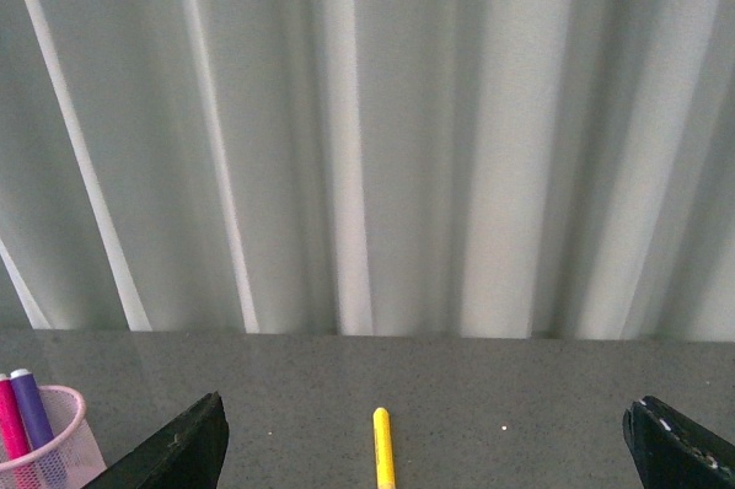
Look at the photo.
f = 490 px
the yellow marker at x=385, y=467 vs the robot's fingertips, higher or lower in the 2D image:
lower
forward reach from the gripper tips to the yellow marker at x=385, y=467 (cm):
23.2
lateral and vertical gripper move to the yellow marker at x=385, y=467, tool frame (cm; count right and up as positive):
-0.3, -28.3
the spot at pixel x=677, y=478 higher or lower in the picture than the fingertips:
lower
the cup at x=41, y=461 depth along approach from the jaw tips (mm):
160
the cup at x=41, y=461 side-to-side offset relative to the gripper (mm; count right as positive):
-244
